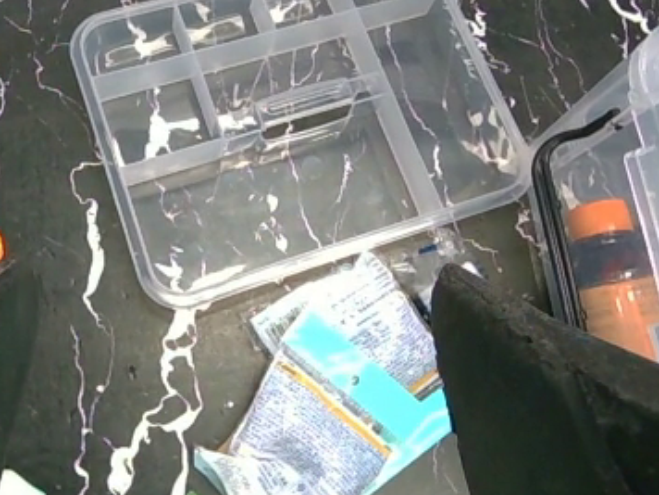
Which of pixel <515, 468> and pixel <178, 177> is at the front, depth-wise?
A) pixel <515, 468>
B) pixel <178, 177>
A) pixel <515, 468>
If you stretched a string from pixel <13, 308> straight to pixel <598, 190>, how long would it be?
A) 3.9 inches
B) 11.8 inches
C) 6.8 inches
B) 11.8 inches
Along the viewing direction, how far away is pixel <650, 325>?
A) 13.6 inches
B) 8.4 inches
C) 36.2 inches
D) 22.2 inches
A) 13.6 inches
Estimate the distance that separates pixel <178, 177> and pixel <515, 468>.
A) 6.7 inches
B) 11.1 inches
B) 11.1 inches
